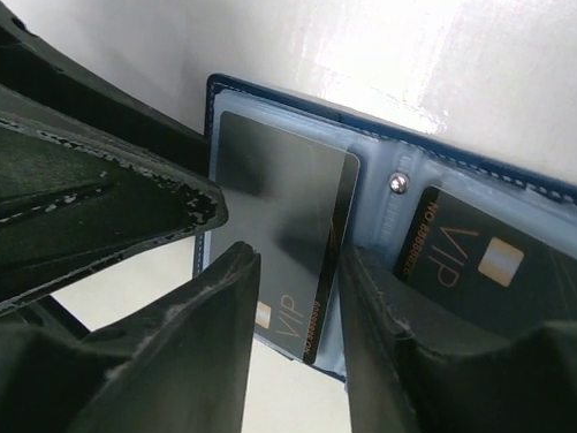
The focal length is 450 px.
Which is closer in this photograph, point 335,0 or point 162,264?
point 335,0

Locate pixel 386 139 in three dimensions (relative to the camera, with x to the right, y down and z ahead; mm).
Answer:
(29, -23, 132)

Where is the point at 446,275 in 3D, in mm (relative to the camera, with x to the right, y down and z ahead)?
(46, 17, 132)

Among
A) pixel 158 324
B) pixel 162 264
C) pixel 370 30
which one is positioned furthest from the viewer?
pixel 162 264

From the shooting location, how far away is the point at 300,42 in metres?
0.141

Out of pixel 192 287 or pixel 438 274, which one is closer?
pixel 192 287

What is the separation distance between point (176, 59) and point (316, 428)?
0.166 meters

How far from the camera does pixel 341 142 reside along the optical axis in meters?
0.140

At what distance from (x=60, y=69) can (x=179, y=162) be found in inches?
1.90

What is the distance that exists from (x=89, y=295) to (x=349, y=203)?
0.665 ft

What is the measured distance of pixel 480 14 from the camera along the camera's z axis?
0.109m

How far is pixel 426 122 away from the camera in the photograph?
12.6 centimetres

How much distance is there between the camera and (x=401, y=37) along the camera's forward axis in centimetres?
12.2

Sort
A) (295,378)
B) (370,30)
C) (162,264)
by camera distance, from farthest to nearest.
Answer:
(162,264) → (295,378) → (370,30)

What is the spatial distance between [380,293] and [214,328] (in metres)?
0.035

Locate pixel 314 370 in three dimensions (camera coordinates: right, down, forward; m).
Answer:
(0.011, 0.063, 0.188)

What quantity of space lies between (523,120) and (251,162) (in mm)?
90

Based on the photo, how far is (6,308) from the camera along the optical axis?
12.7 cm

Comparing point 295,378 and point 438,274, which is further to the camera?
point 295,378

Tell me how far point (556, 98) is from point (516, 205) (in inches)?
1.10

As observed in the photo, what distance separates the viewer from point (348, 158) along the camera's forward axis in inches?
5.52

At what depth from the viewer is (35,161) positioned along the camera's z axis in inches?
4.68

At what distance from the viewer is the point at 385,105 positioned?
13.2 cm
